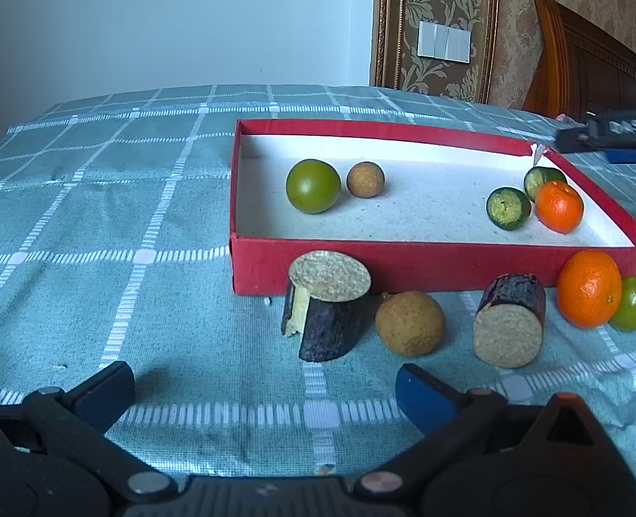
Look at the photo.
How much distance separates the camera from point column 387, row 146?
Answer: It's about 34.2 centimeters away.
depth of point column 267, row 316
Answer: Estimated at 18.2 centimeters.
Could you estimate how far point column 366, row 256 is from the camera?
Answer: I'd estimate 18.0 centimeters.
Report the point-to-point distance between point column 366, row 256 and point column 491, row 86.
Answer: Straight line: 113.2 centimeters.
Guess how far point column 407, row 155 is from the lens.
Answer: Point column 407, row 155 sits about 34.7 centimeters away.
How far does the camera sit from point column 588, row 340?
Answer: Looks like 18.4 centimeters.
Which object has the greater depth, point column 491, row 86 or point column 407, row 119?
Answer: Point column 491, row 86, it's more distant.
